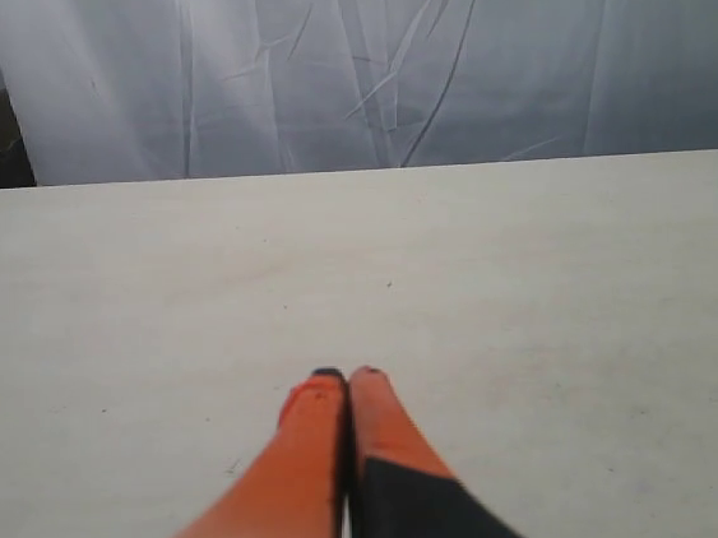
the spot at <314, 209> distance from lens = 604 millimeters
less depth (the spot at <389, 316> vs the spot at <418, 505>) = the spot at <418, 505>
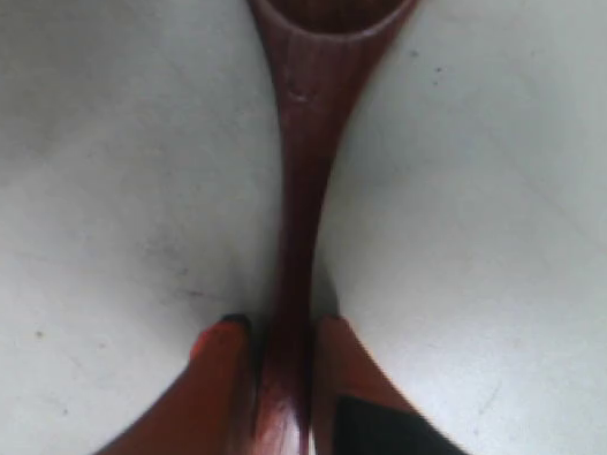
the spot at <606, 96> distance from lens = 116 millimeters
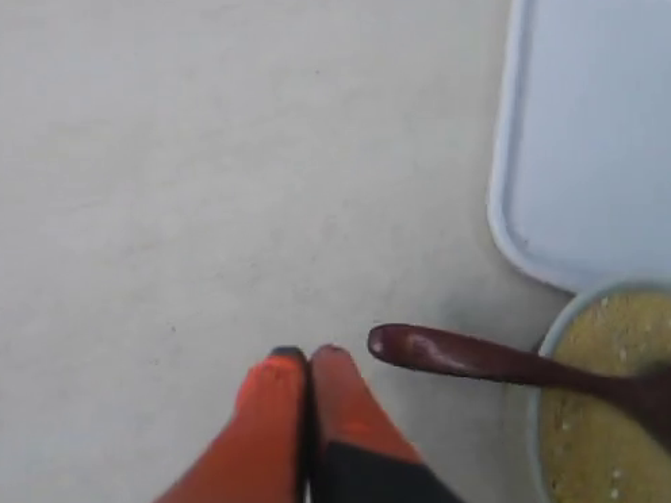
the spot at <284, 3> distance from lens = 308 millimeters
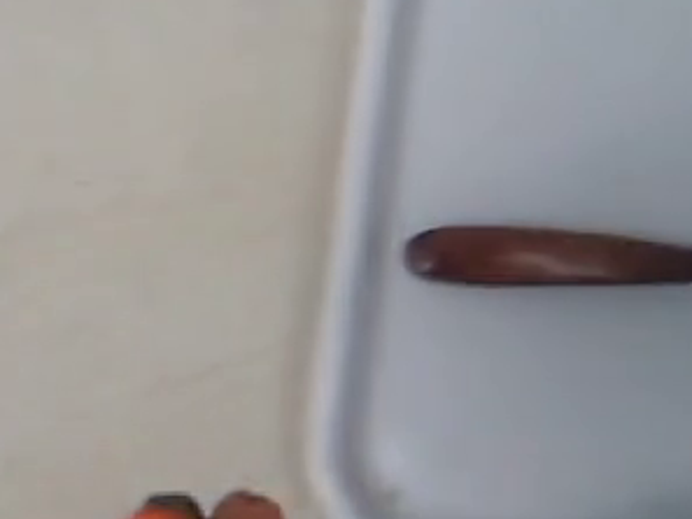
the spot at <427, 436> distance from lens = 279 millimeters
